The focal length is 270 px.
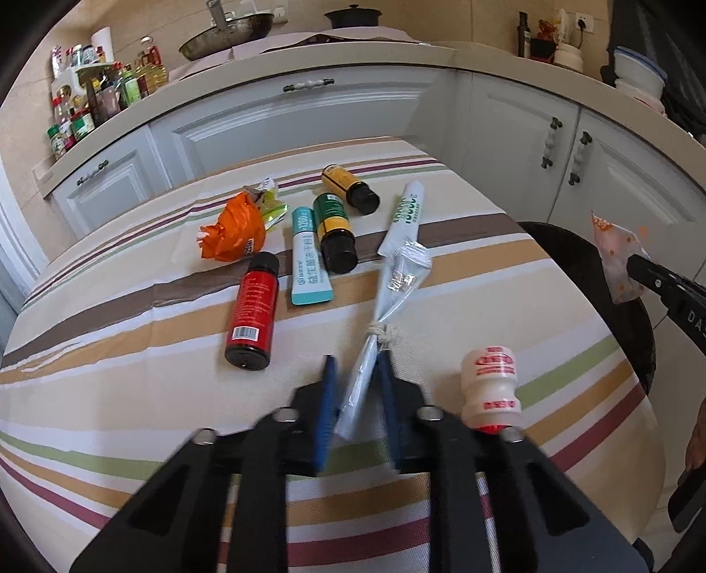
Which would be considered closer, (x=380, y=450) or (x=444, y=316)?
(x=380, y=450)

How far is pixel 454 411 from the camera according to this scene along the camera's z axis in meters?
0.11

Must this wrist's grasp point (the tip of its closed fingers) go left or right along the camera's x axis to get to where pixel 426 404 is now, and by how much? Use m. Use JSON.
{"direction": "right", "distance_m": 0.024}

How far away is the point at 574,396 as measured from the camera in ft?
0.34

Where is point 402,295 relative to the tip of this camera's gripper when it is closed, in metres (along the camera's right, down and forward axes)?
(0.025, -0.035, 0.014)

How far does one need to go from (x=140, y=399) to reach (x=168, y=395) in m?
0.03

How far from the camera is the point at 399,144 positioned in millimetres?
337

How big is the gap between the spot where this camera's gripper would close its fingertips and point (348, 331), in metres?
0.02

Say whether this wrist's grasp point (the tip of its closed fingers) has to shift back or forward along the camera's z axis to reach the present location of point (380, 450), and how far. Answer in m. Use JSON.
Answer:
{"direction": "back", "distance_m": 0.028}

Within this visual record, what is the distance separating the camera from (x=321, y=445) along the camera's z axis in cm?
7.0

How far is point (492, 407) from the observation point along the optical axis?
0.275 ft

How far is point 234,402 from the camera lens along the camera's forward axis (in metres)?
0.12

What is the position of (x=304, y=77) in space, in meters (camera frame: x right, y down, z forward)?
(-0.121, -0.505, 0.465)

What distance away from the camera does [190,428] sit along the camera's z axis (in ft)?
0.35

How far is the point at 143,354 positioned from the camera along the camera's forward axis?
0.14 meters

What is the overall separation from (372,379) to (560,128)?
59.0 centimetres

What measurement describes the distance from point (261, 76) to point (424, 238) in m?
0.56

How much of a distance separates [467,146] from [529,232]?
49.0 centimetres

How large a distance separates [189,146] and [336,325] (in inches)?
25.49

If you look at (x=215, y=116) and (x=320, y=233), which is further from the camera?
(x=215, y=116)

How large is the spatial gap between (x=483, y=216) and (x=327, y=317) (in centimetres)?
15.9

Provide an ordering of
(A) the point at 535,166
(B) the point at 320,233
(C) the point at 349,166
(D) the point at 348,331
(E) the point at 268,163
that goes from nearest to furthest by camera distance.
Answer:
(D) the point at 348,331 < (B) the point at 320,233 < (C) the point at 349,166 < (E) the point at 268,163 < (A) the point at 535,166

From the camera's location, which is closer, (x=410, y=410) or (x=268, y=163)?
(x=410, y=410)

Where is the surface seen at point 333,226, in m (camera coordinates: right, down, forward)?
(-0.015, -0.045, 0.170)

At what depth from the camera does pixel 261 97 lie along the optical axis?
1.544 ft

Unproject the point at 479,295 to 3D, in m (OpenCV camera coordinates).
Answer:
(0.075, 0.000, 0.153)

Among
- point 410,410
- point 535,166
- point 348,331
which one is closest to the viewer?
point 410,410
